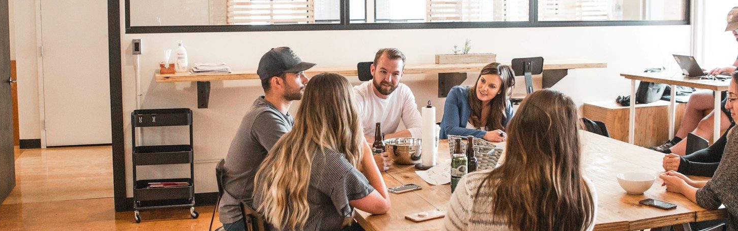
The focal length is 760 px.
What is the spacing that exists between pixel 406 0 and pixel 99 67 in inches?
142

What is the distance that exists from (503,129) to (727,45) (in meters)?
3.62

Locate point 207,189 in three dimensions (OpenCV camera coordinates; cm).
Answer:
(-112, 51, 530)

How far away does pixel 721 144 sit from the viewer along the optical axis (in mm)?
3065

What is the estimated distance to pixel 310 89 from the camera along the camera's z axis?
2392 mm

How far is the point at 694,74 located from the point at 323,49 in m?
2.69

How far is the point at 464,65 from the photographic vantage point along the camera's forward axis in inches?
209

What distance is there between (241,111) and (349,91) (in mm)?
2922

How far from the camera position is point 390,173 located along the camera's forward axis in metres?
3.04

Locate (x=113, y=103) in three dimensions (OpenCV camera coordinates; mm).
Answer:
(-1658, -77, 4997)

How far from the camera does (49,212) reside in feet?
16.8

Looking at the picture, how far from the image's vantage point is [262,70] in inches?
118

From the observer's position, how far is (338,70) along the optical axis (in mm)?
5036

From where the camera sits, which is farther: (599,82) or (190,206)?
(599,82)

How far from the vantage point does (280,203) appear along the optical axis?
7.56ft

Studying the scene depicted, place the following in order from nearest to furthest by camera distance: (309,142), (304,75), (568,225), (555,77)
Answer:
1. (568,225)
2. (309,142)
3. (304,75)
4. (555,77)

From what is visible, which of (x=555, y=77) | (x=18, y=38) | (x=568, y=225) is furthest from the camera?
(x=18, y=38)

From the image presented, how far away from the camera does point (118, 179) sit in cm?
509

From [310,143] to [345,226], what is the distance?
362 mm

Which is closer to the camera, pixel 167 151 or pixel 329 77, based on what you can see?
pixel 329 77

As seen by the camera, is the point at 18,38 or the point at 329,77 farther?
the point at 18,38

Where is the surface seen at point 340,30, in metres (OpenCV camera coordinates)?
(-0.20, -0.59, 5.31)

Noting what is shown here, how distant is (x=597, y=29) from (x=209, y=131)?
3.02 metres
